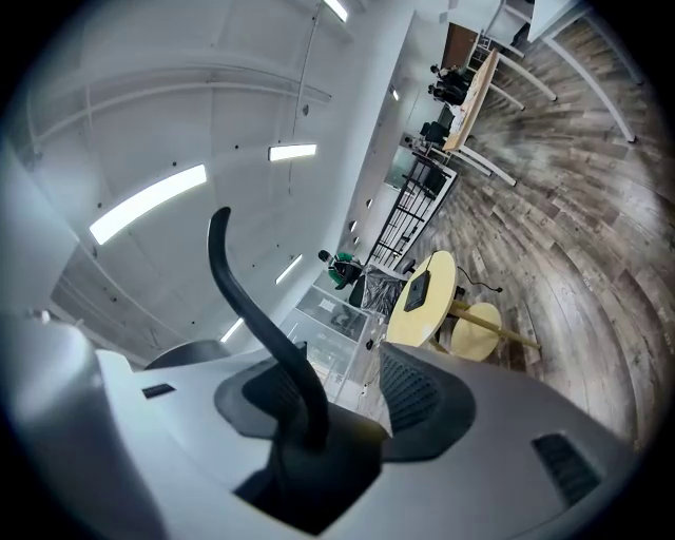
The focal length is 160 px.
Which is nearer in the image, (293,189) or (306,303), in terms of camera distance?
(293,189)

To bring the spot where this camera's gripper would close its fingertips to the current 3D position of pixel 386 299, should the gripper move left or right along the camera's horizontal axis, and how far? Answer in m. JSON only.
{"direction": "right", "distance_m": 0.531}

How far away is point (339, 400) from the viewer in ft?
11.24

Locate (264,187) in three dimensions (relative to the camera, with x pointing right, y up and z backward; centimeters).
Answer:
(-173.0, 185.8, -328.6)

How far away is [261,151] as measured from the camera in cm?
258.1

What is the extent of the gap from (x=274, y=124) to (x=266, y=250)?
11.169ft

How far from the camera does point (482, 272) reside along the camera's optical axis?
1239 mm

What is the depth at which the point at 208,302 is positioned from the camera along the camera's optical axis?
3276 mm

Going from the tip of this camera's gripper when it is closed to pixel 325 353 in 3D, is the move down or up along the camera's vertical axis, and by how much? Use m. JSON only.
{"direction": "down", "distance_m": 2.631}

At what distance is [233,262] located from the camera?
11.717 feet

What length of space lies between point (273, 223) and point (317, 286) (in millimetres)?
2830

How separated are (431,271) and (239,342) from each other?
5.25m

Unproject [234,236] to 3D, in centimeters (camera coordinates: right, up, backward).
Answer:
(-239.5, 69.6, -326.2)

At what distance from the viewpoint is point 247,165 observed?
2.52 m

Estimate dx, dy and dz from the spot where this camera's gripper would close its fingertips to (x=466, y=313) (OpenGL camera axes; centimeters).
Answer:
(62.6, -17.4, -52.5)

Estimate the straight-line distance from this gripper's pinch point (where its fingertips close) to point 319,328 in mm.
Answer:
5316

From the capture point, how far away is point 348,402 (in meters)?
3.30

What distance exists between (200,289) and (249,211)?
6.954 ft

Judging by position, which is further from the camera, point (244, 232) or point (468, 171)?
point (244, 232)

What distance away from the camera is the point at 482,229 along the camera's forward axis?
1470 mm

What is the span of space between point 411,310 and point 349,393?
414.2 centimetres

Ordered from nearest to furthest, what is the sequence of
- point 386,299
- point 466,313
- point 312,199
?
1. point 466,313
2. point 386,299
3. point 312,199

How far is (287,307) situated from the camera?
5202mm

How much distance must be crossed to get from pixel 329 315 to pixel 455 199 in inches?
191.31

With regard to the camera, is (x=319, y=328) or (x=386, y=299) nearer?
(x=386, y=299)

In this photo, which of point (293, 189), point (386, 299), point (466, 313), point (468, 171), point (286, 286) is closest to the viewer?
point (466, 313)

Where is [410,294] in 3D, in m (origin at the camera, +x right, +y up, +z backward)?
(0.413, -0.159, -0.858)
